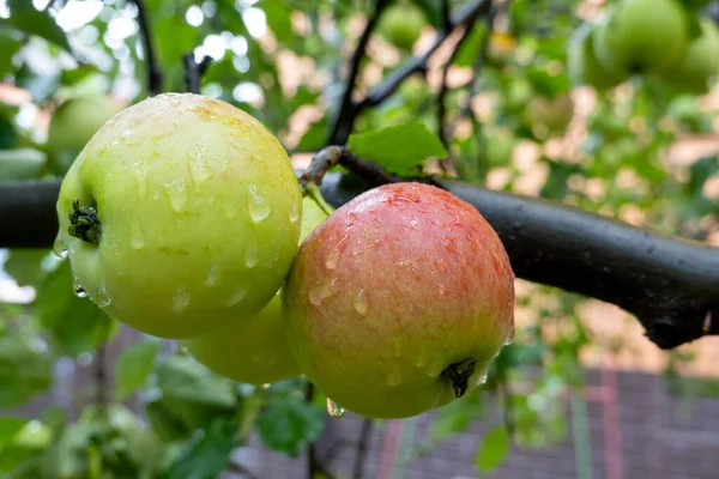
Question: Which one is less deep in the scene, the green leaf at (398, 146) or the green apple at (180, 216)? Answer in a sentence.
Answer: Of the green leaf at (398, 146) and the green apple at (180, 216), the lower depth value goes to the green apple.

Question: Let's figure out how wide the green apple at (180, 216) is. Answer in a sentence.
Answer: The true width of the green apple at (180, 216) is 2.7 inches.

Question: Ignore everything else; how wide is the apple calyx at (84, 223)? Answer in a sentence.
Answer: A gripper closing on the apple calyx at (84, 223) needs an opening of about 0.4 inches.

